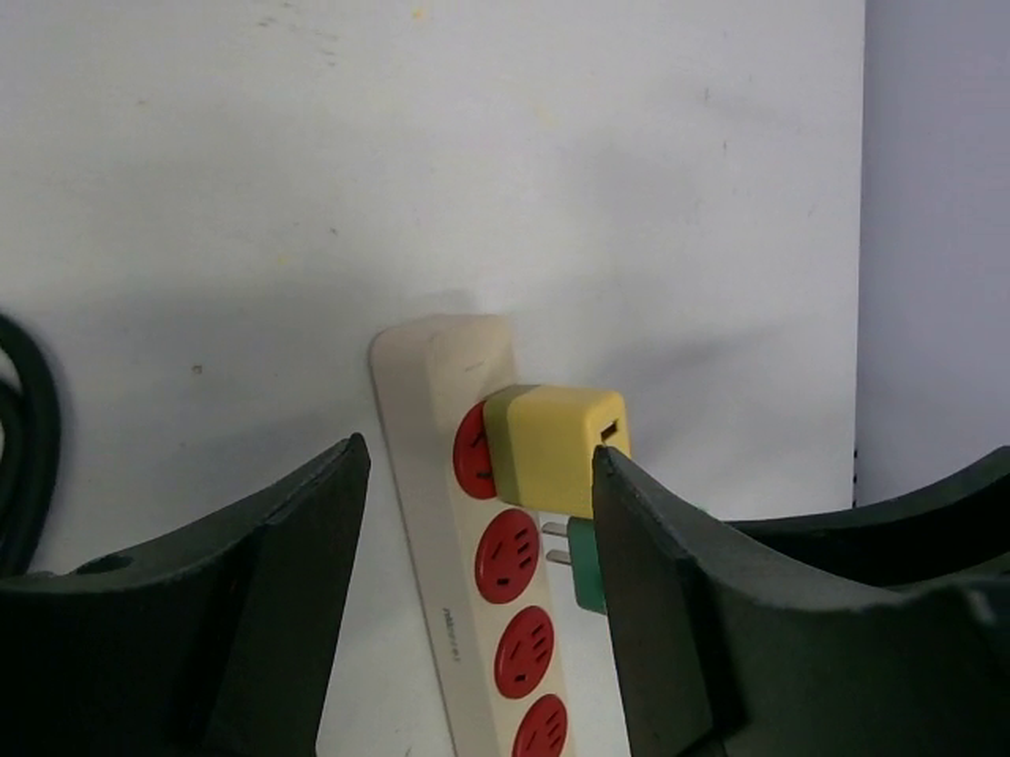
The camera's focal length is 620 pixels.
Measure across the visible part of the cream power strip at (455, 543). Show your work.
Actual span ≈ 4.9 cm
Endpoints: (411, 550), (536, 531)
Span in the image = √((536 - 411)² + (550 - 531)²) = 126 px
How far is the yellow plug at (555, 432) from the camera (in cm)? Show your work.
Actual span ≈ 4.4 cm
Endpoints: (549, 512), (560, 386)
Span in the image = √((560 - 549)² + (512 - 386)²) = 126 px
Distance = focal length × actual span / span in the image = 620 × 4.4 / 126 = 21.7 cm
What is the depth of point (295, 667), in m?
0.101
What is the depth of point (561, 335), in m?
0.293
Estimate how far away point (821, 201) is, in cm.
50.2
